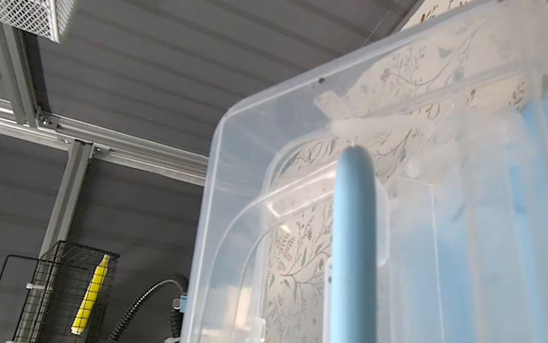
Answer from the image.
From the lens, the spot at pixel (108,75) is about 78.3cm away.
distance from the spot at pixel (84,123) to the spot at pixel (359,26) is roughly 58.2cm
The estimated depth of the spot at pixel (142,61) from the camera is 73.9cm.
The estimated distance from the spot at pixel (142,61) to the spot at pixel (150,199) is 30.1cm.
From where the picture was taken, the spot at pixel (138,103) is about 84.2cm away.
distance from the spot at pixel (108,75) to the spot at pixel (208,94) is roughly 15.7cm
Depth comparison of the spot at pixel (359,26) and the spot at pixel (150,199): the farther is the spot at pixel (150,199).
